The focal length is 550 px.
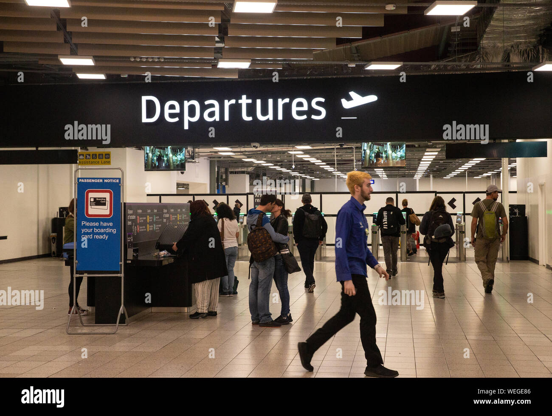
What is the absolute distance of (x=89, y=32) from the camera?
20.1 ft

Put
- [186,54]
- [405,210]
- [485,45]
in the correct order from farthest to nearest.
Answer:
[405,210] > [485,45] > [186,54]

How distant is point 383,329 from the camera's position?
20.3 feet

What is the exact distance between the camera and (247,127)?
21.4 ft

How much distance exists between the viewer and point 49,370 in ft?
14.9

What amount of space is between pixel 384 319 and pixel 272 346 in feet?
6.40

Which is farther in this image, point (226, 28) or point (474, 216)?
point (474, 216)

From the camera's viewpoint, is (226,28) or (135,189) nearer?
(226,28)

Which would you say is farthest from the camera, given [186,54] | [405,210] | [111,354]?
[405,210]

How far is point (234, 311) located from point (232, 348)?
208 centimetres

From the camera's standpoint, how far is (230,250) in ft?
27.7

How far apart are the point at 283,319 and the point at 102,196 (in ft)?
8.26

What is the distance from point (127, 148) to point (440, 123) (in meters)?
12.3

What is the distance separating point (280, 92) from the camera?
6.51 m

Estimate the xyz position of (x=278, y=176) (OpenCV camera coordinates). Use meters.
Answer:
(0.16, -2.19, 37.75)

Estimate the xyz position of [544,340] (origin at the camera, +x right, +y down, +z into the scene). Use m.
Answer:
(2.72, 1.34, 5.55)

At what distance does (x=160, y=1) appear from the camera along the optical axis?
5203 millimetres

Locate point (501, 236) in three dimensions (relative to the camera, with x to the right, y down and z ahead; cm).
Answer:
(354, 44, 861)

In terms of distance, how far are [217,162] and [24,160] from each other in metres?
21.4

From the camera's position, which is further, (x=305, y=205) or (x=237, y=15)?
(x=305, y=205)

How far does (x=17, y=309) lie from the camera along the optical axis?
25.0ft

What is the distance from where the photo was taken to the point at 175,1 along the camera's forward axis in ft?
17.1
